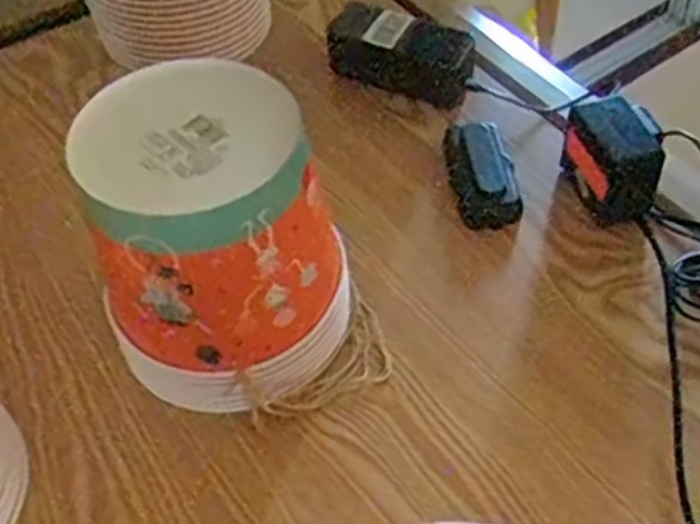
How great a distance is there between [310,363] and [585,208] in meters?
0.262

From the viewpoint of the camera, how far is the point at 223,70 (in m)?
0.532

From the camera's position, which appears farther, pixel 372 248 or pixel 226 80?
pixel 372 248

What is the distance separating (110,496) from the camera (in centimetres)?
54.9

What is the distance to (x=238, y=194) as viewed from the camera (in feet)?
1.549

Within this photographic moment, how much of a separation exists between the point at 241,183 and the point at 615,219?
324 mm

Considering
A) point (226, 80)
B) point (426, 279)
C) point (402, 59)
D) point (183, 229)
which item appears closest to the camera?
point (183, 229)

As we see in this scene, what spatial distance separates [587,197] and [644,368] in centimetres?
15.5

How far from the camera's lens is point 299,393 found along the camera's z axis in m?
0.568

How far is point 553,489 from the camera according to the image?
1.729ft

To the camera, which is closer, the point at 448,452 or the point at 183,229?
the point at 183,229

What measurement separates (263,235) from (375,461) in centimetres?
17.4

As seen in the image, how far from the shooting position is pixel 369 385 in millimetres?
586

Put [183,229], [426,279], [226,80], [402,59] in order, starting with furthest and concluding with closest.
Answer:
[402,59] → [426,279] → [226,80] → [183,229]

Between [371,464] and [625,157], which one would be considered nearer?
[371,464]

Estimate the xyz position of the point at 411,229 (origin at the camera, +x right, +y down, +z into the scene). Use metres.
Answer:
(0.050, -0.026, 0.673)

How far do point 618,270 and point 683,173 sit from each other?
110 millimetres

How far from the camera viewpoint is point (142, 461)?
1.848 ft

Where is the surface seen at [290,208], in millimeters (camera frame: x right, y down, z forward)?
(-34, -31, 495)

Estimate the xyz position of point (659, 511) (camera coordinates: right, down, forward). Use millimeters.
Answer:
(194, 157, 511)

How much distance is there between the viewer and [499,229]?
665mm

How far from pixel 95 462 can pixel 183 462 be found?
0.058 metres

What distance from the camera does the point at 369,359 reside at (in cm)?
59.9
